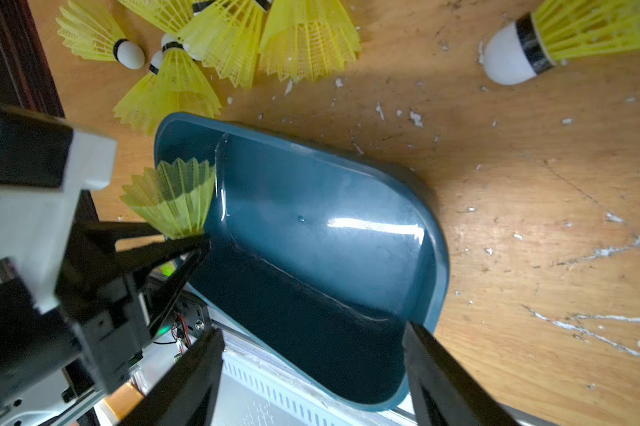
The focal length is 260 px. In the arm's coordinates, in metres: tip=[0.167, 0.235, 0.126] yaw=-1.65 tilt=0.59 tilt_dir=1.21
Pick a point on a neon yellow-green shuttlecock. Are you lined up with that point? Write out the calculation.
Neon yellow-green shuttlecock: at (168, 194)
Where the gripper would land: (393, 224)
Offset right in the picture: about -0.150 m
Offset up in the picture: about 0.016 m
Picture right, in the arm's axes = (cos(yaw), sin(yaw)) = (cos(-1.65), sin(-1.65)) = (-0.079, -0.997)
Picture up, in the arm's axes = (-sin(yaw), cos(yaw)) = (0.997, -0.079)
Move = offset right * picture right + offset up * picture up = -0.150 * (-0.079, -0.997) + 0.016 * (0.997, -0.079) = (0.028, 0.148) m
Goal = tip + move = (0.167, 0.235) + (0.028, 0.148) = (0.195, 0.383) m
Distance to move = sqrt(0.028^2 + 0.148^2) = 0.151 m
Lined up (within 0.02 m)? 0.151 >= 0.02, so no
